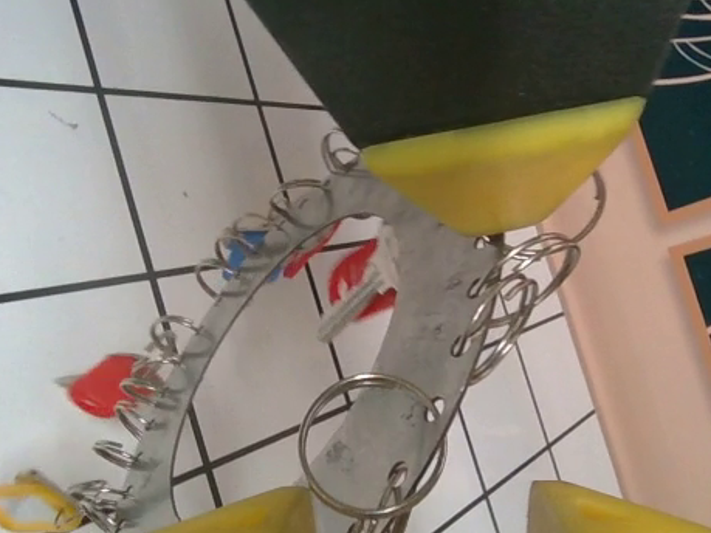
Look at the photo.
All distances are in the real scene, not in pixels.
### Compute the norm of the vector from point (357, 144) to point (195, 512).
about 26.6 cm

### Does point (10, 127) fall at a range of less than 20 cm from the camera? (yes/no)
no

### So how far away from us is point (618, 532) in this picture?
about 6.8 cm

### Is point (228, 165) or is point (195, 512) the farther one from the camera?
point (228, 165)

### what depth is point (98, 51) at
about 33.3 cm

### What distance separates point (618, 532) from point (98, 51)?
about 34.2 cm

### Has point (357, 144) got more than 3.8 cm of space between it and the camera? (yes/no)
yes

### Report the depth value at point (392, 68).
about 7.0 cm

